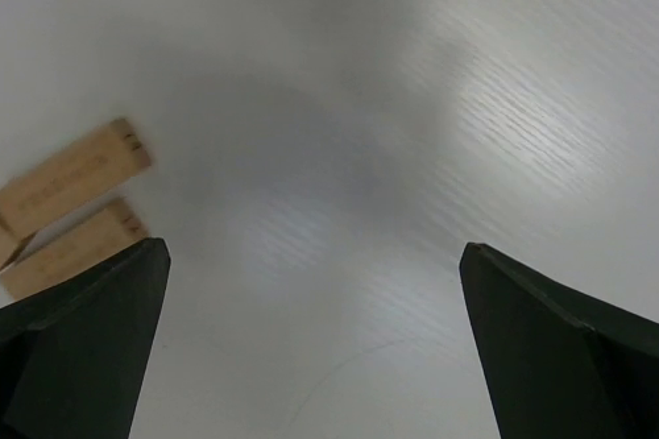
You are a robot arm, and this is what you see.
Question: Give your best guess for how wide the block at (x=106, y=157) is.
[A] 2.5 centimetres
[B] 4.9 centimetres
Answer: A

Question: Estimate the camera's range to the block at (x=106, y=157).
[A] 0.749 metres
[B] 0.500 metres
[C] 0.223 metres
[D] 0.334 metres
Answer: C

